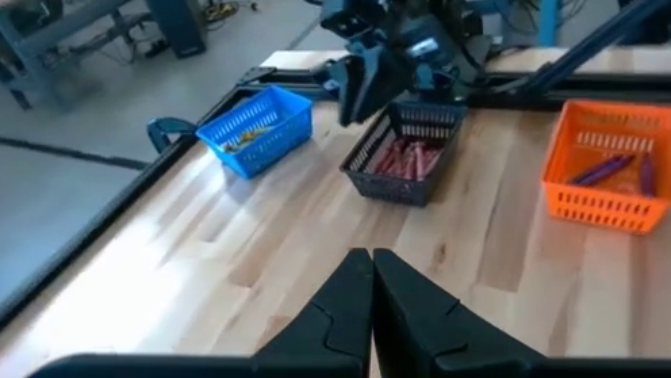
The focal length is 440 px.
Does the orange basket at <602, 205> appear closer to the camera than point <299, 15> in this picture? Answer: yes
Does the blue basket at <271, 140> appear closer to the camera than the black basket at <392, 187> in this picture? Answer: no
Does point <659, 347> appear closer to the camera than point <54, 201> in this picture? Answer: yes
Does point <157, 195> appear closer to the camera than point <287, 39> in this picture? Answer: yes
Does point <648, 274> appear closer to the camera than point <161, 224> in this picture? Answer: yes
Tell me the distance between point <54, 201> and the black basket at <392, 187>. Use cm. Answer: 246.8
